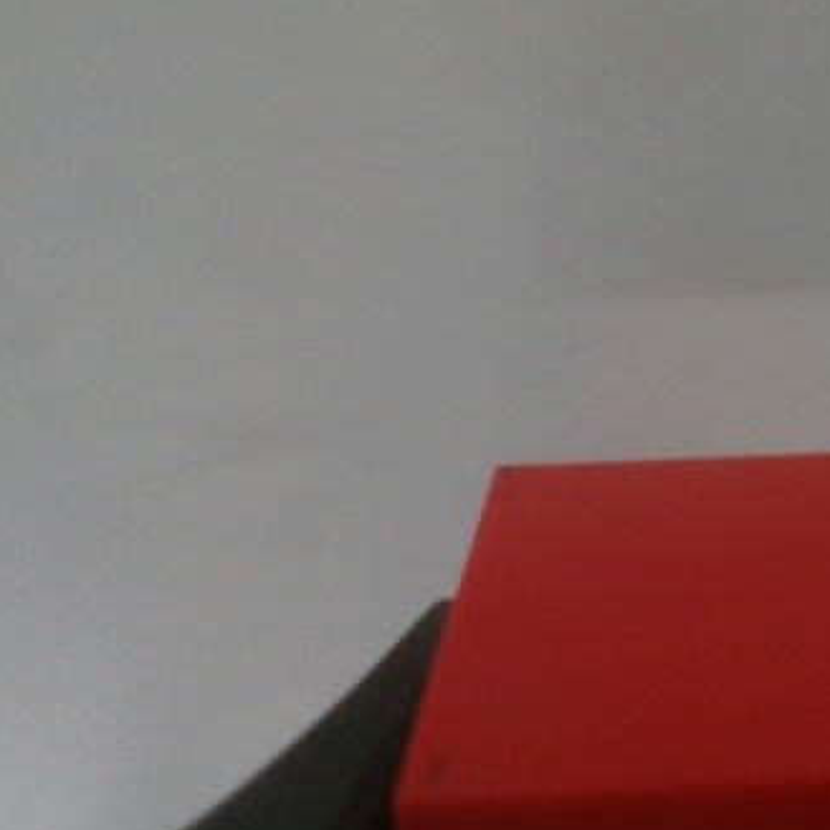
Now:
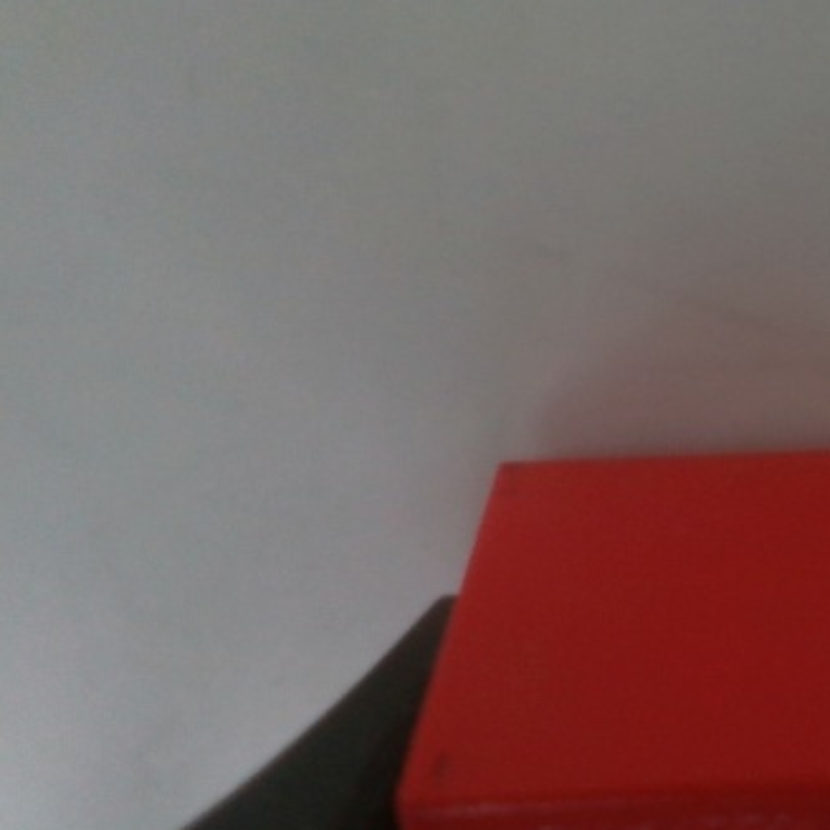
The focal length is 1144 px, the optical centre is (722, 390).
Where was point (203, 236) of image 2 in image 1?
[695, 62]
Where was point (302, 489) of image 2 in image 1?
[717, 252]
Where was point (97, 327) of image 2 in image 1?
[614, 118]
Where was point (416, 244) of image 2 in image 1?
[826, 82]
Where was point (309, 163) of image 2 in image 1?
[771, 19]
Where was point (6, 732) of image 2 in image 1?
[479, 416]
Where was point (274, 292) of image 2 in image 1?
[730, 106]
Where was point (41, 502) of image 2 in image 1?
[548, 240]
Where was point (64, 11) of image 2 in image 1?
out of view
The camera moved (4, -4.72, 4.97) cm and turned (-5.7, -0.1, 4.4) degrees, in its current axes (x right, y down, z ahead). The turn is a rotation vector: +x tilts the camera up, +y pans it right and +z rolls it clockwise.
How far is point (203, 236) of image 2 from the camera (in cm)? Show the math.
Same point in image 1: (695, 62)
Lens distortion: small
With the camera's turn undone = (695, 62) rotated by (5.7, 0.1, -4.4) degrees = (666, -62)
Shift in x = 666 - 203 = 463 px
Pixels from centre = 666 - 722 = -56 px
Depth = (focal length * move right - pixels from centre * move ahead) / shift = (1144 * 4 - (-56) * 4.97) / 463 = (4576 - (-278.32)) / 463 = 4854.32 / 463 = 10.5 cm
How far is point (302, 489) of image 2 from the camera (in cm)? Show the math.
Same point in image 1: (717, 252)
Lens distortion: small
With the camera's turn undone = (717, 252) rotated by (5.7, 0.1, -4.4) degrees = (704, 136)
Shift in x = 704 - 302 = 402 px
Pixels from centre = 704 - 722 = -18 px
Depth = (focal length * move right - pixels from centre * move ahead) / shift = (1144 * 4 - (-18) * 4.97) / 402 = (4576 - (-89.46)) / 402 = 4665.46 / 402 = 11.6 cm
